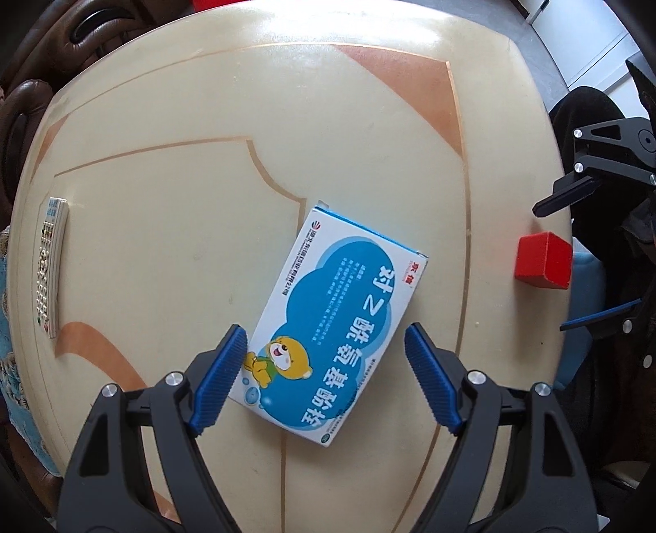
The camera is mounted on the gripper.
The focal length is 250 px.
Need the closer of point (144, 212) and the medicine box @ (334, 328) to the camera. medicine box @ (334, 328)
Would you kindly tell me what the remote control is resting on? The remote control is on the cream-coloured table.
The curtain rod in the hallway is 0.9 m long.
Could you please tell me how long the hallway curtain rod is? 0.9 m
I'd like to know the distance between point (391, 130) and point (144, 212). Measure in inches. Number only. 6.9
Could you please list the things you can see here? I can see a table, a blue and white box, a remote control, a red block and black gripper parts with blue pads.
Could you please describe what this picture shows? A gripper with blue-padded fingers is reaching over a cream-coloured table that holds a blue and white box, a remote control and a red block.
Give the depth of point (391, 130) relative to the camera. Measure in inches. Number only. 5.5
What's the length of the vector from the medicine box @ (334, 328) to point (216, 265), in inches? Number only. 3.1
